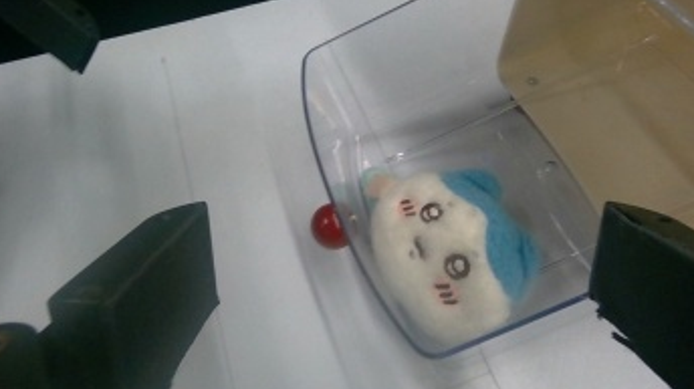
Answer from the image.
**Question:** How wide should I open the fingers to get around the plush toy at pixel [456, 254], in inches?
**Answer:** 2.1 inches

**Question:** What's the range from the camera to the plush toy at pixel [456, 254], in inches?
**Answer:** 5.7 inches

